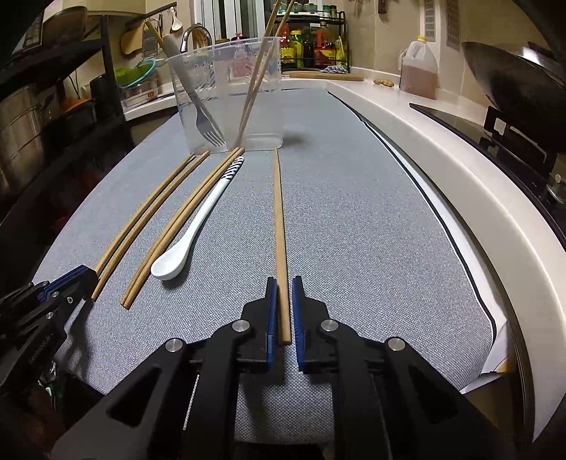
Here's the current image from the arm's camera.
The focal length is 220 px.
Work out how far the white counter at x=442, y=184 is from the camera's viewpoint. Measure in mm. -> 167 millimetres.
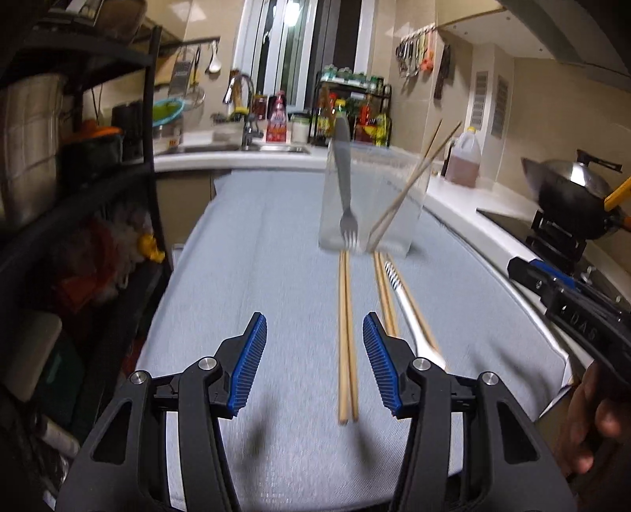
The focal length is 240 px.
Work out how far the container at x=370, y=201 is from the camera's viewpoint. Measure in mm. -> 317 millimetres.
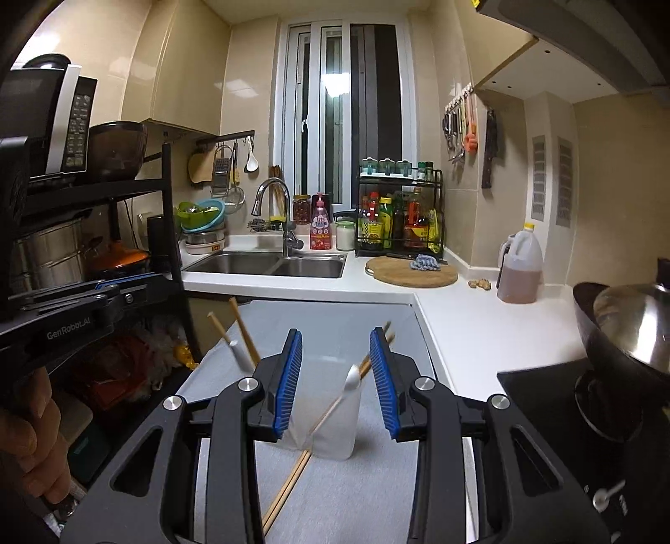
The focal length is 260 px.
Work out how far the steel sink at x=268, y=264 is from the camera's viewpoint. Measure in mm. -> 1128 millimetres.
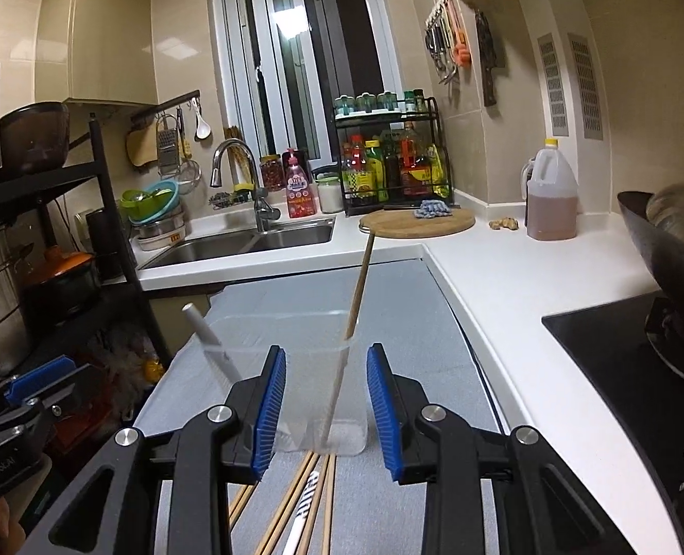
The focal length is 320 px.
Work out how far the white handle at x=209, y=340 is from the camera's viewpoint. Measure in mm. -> 263 millimetres.
